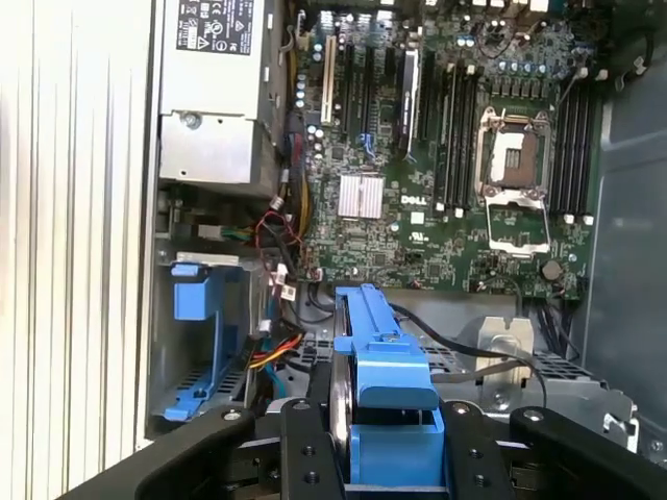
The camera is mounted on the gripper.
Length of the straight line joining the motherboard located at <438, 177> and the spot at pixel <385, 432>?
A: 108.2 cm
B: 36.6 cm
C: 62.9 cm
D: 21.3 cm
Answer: B
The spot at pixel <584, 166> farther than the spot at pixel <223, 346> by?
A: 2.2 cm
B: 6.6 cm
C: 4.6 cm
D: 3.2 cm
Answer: B
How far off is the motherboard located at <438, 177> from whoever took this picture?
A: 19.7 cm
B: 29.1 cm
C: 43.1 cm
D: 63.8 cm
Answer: C
